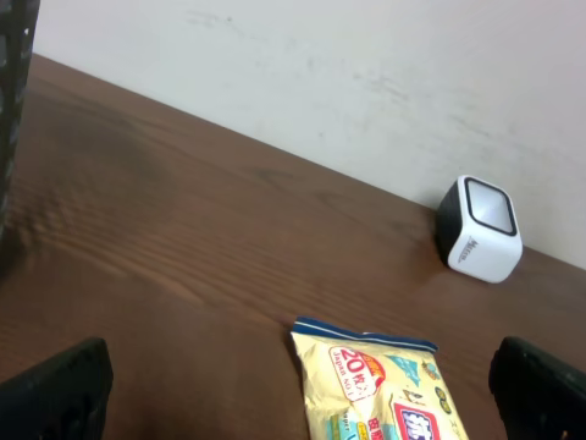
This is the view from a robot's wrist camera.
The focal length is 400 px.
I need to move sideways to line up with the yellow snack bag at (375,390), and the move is 0.053 m to the right.
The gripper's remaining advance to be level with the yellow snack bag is 0.113 m.
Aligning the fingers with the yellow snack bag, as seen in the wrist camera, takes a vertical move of 0.142 m down.
